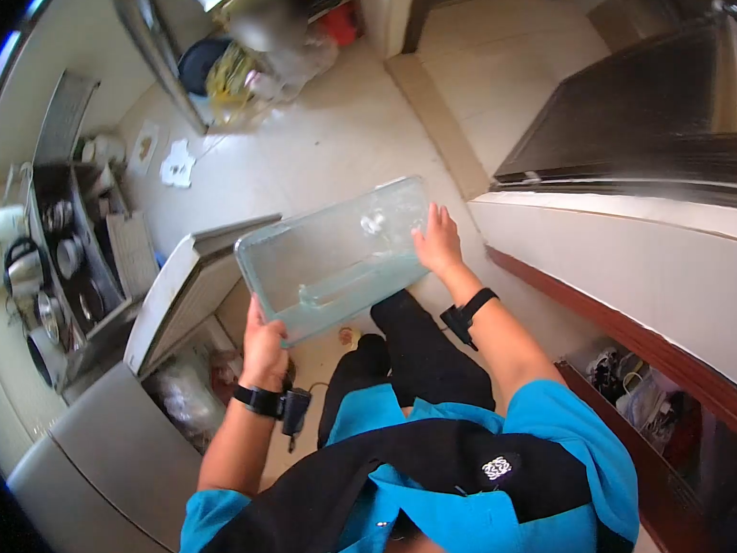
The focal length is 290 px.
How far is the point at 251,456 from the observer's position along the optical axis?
34.4cm

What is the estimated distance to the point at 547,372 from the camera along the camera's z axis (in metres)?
0.315

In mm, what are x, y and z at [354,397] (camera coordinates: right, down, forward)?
(-29, 229, 523)

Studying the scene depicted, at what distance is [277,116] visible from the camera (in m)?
1.042

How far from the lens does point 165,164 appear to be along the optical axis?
45.07 inches

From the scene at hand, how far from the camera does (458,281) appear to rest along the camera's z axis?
448mm

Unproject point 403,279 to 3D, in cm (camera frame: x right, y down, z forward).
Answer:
(6.4, 0.6, 53.9)

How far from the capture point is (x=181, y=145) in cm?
110.9

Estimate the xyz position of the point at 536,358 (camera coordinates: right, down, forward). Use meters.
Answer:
(0.216, 0.110, 0.326)

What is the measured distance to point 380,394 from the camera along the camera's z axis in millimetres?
498

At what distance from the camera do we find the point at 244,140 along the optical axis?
1071 millimetres

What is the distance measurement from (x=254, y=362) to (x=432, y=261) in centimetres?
32.4

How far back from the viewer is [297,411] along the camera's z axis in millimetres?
378

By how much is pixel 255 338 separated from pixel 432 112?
3.513 feet
